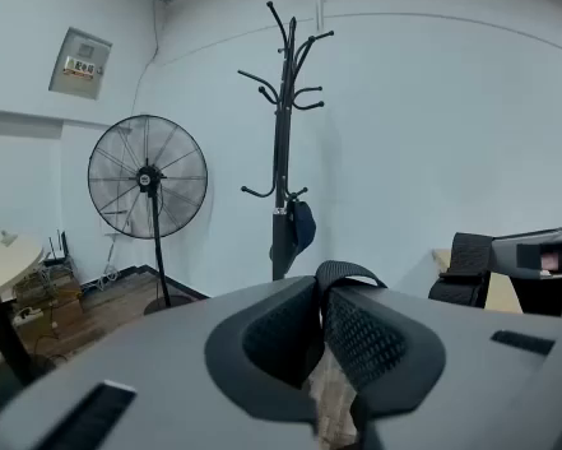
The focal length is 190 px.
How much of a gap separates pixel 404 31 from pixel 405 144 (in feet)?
2.524

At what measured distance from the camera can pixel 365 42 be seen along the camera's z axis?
30.09 inches

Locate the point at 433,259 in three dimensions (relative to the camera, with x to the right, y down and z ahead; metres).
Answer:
(0.821, 0.229, 0.873)

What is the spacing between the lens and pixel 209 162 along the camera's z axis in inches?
55.31

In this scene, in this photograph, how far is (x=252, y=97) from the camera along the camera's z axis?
3.788 feet

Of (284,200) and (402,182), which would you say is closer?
(284,200)

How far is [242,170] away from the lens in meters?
1.285

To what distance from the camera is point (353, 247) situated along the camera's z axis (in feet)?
3.484

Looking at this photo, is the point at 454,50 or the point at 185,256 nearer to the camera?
the point at 454,50

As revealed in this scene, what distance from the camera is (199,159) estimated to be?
1.324m

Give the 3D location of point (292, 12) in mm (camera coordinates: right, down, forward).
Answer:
(1, -1537, 897)

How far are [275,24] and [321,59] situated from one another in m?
0.546

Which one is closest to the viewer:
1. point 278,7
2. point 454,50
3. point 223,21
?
point 454,50

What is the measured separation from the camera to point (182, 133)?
1222 millimetres

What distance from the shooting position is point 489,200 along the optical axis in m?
0.675

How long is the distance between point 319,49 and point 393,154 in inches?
33.24

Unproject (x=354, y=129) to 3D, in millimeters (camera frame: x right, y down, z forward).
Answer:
(400, -524, 921)

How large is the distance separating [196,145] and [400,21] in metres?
1.635

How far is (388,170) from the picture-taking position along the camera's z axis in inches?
35.14

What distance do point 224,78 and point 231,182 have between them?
32.64 inches

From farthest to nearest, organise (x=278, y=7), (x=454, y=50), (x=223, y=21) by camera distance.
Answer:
(x=223, y=21) → (x=278, y=7) → (x=454, y=50)

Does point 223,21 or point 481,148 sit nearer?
point 481,148

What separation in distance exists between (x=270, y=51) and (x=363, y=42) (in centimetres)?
65.6
